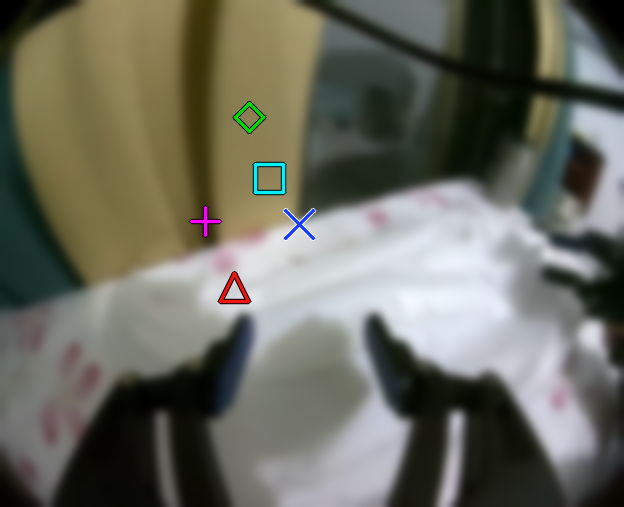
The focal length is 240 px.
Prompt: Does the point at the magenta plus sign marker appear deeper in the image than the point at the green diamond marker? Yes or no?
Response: yes

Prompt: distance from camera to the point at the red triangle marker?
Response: approx. 211 millimetres

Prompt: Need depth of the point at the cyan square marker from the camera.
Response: approx. 231 millimetres

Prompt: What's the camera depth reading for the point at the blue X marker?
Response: approx. 291 millimetres

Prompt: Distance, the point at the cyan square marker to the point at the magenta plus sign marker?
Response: approx. 80 millimetres

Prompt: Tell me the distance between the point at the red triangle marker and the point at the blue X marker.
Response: approx. 119 millimetres

